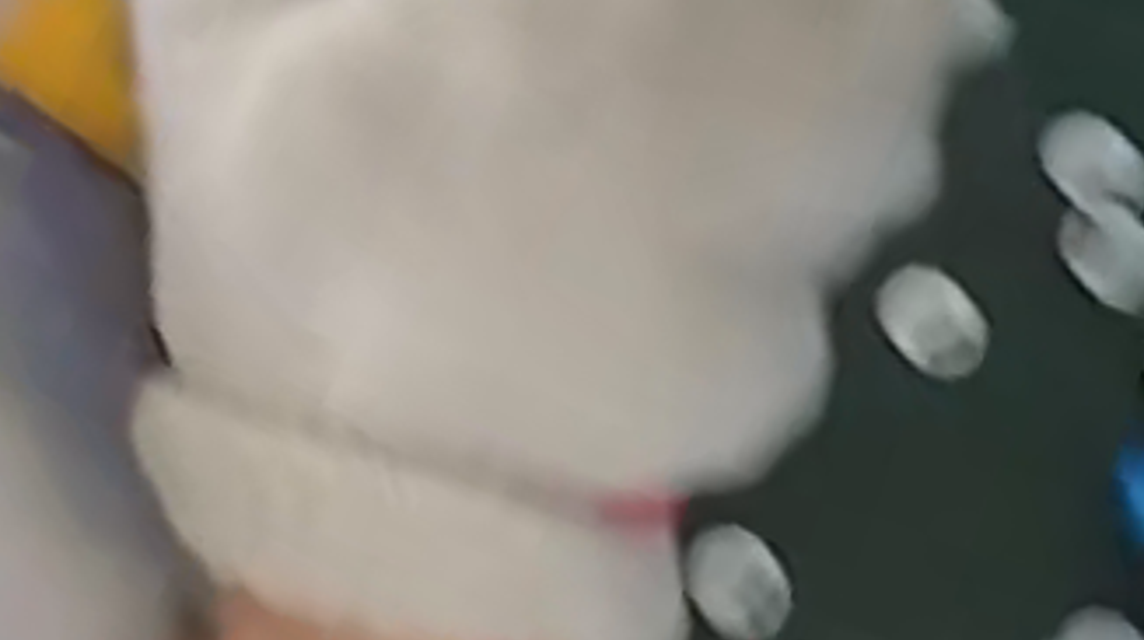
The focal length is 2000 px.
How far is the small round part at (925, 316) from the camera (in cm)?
37.6
